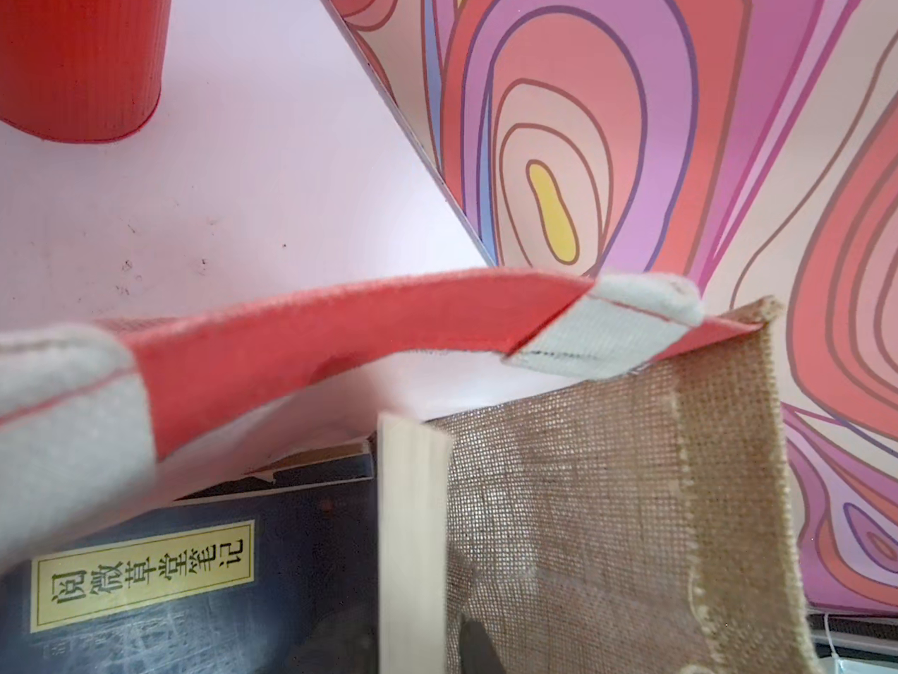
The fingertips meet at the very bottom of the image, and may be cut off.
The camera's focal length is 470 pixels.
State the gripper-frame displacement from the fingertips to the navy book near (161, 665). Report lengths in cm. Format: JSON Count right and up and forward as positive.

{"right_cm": -12.6, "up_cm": -13.5, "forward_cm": 8.8}

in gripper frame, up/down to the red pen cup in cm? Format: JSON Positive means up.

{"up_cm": 12.1}

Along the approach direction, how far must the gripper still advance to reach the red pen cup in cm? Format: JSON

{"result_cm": 19.2}

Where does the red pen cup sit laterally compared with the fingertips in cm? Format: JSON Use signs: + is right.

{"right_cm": -16.7}

